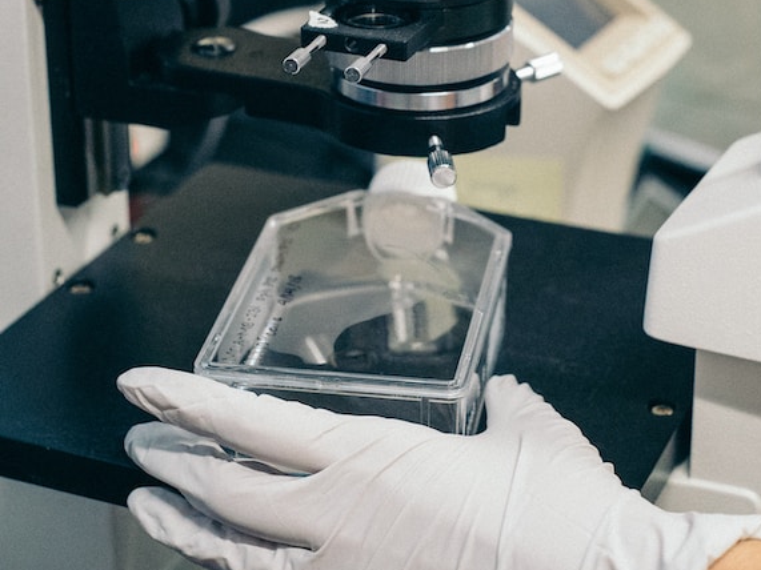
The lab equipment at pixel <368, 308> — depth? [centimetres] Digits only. 65.0
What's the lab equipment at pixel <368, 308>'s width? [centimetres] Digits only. 9.0
